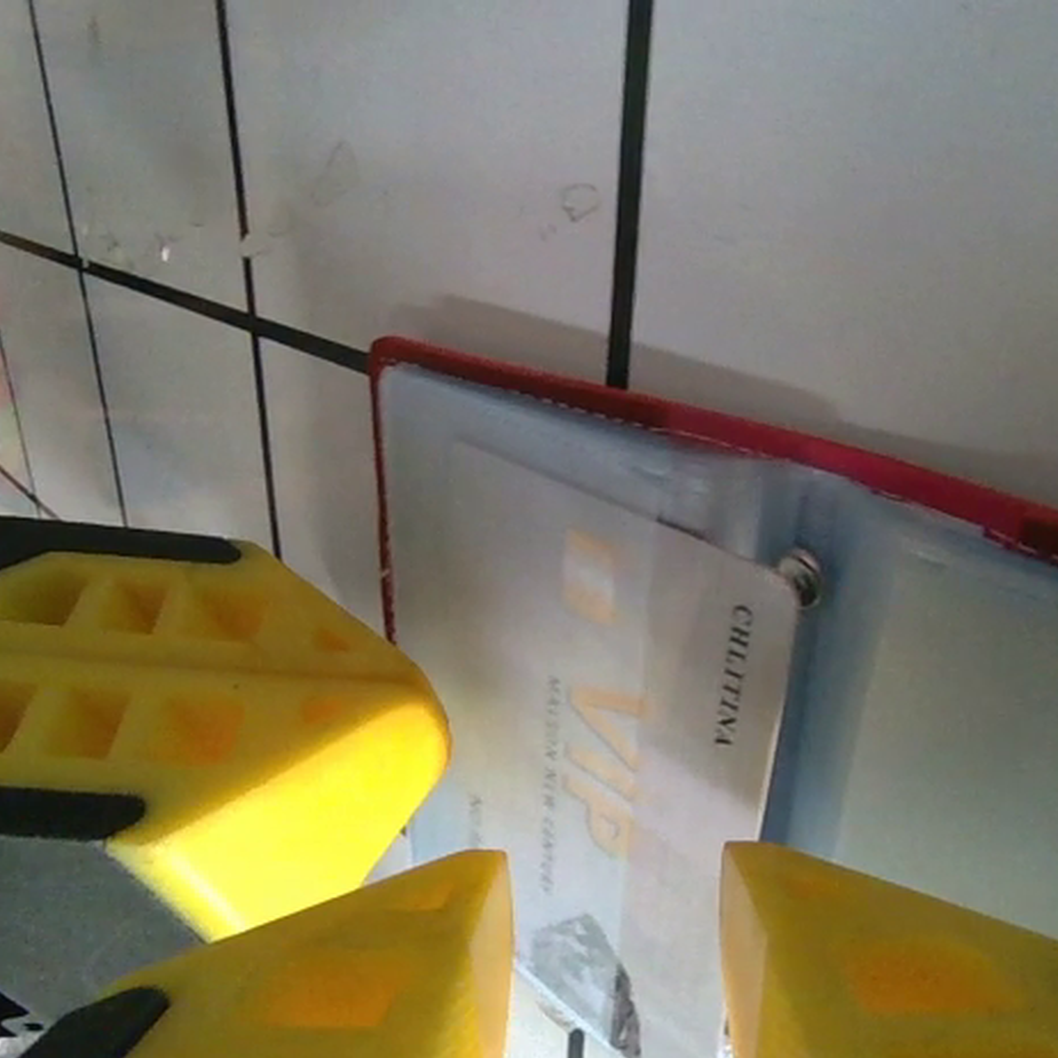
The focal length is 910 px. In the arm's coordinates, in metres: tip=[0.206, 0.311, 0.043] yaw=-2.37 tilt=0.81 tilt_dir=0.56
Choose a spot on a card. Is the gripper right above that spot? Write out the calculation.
Card: pixel (637, 688)
Spot straight below the gripper: (721, 820)
Gap right in the image: about -0.012 m
Gap up in the image: about 0.013 m
Image right, in the arm's axes = (cos(yaw), sin(yaw)) = (cos(-2.37), sin(-2.37)) = (-0.717, -0.697)
Image up, in the arm's axes = (-sin(yaw), cos(yaw)) = (0.697, -0.717)
Move = gap right * image right + gap up * image up = -0.012 * (-0.717, -0.697) + 0.013 * (0.697, -0.717) = (0.018, -0.001) m
Goal = tip + move = (0.206, 0.311) + (0.018, -0.001) = (0.224, 0.310) m
Length of the move = sqrt(0.018^2 + (-0.001)^2) = 0.018 m
Lined up (within 0.02 m)? 0.018 < 0.02, so yes
